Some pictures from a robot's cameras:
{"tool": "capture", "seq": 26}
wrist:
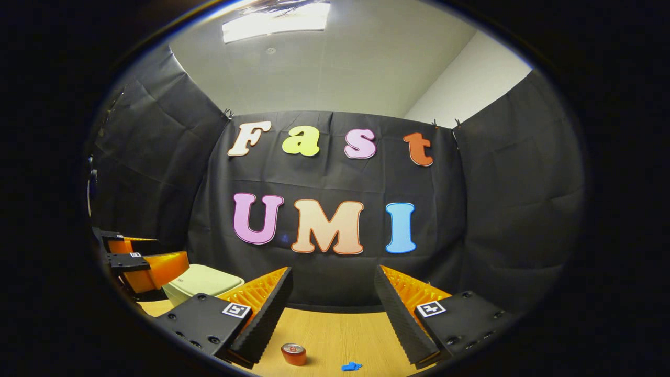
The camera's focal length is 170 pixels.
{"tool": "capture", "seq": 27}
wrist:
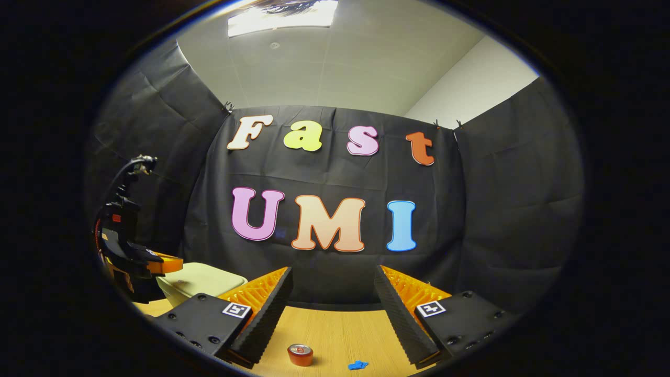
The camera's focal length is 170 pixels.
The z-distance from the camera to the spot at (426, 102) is 185.5 cm.
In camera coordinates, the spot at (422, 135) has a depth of 107.2 cm.
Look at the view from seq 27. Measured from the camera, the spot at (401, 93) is 212.1 cm away.
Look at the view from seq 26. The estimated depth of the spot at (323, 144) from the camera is 103.5 cm.
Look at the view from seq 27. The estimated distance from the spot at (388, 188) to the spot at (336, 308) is 79.9 cm.
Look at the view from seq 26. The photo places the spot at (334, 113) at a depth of 113.8 cm.
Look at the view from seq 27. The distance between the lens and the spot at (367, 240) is 84.3 cm.
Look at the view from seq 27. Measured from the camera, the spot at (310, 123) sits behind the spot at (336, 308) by 28.1 cm.
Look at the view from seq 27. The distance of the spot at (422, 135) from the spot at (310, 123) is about 82.3 cm.
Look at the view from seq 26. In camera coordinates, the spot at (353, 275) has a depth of 79.8 cm.
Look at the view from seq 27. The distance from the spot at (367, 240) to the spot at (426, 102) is 250.8 cm.
